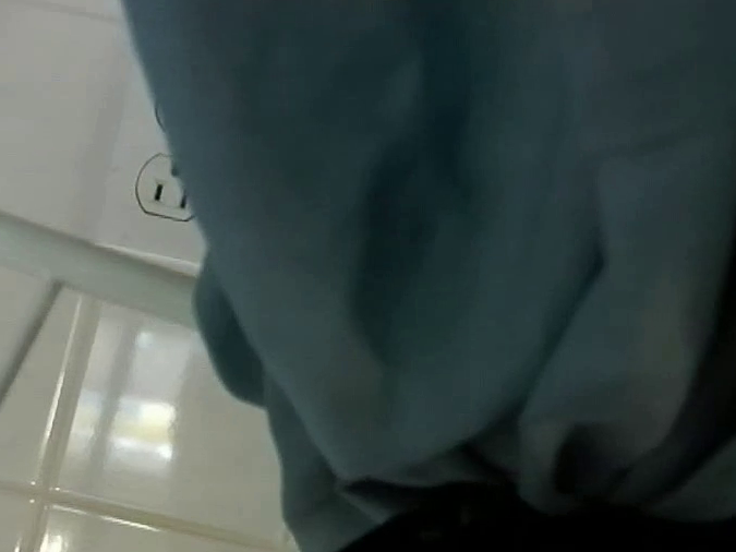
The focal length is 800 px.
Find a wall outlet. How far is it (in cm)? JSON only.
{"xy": [160, 191], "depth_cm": 37.0}
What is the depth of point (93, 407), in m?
0.37
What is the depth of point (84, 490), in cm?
36.9
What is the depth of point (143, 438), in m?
0.37
